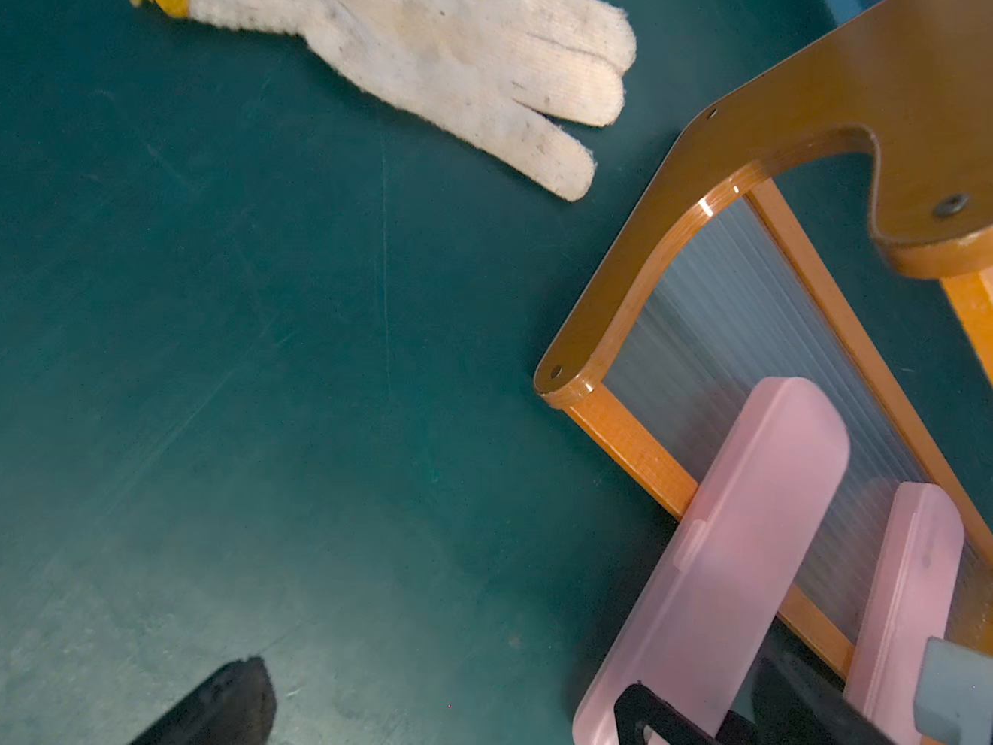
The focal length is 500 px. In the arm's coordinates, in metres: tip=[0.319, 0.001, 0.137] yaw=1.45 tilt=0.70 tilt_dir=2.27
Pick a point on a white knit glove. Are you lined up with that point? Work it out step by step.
White knit glove: at (427, 22)
Where the gripper would land if it went straight down: (363, 523)
Offset right in the image ≈ 0.022 m
Offset up in the image ≈ 0.188 m
Image right, in the arm's axes = (cos(yaw), sin(yaw)) = (cos(1.45), sin(1.45)) = (0.121, 0.993)
Image up, in the arm's axes = (-sin(yaw), cos(yaw)) = (-0.993, 0.121)
Move = offset right × image right + offset up × image up = 0.022 × (0.121, 0.993) + 0.188 × (-0.993, 0.121) = (-0.184, 0.045) m
Target = tip + move = (0.319, 0.001) + (-0.184, 0.045) = (0.135, 0.046) m
Length of the move = √((-0.184)² + 0.045²) = 0.189 m
Lined up (within 0.02 m)? 0.189 ≥ 0.02, so no
